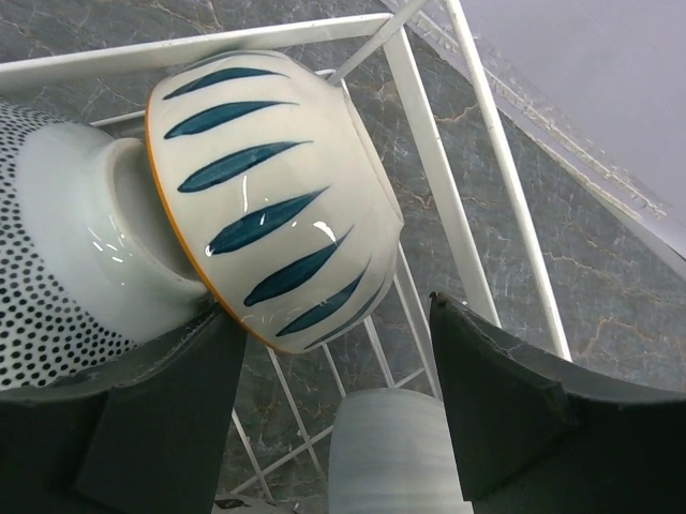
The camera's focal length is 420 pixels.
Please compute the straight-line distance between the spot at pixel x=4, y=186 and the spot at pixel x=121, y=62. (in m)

0.055 metres

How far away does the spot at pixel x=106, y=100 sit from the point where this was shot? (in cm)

21.3 centimetres

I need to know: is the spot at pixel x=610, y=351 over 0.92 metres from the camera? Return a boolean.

false

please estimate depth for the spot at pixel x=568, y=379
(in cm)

7.4 centimetres

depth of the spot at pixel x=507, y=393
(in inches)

3.2 inches

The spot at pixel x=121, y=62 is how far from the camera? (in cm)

12.2 centimetres

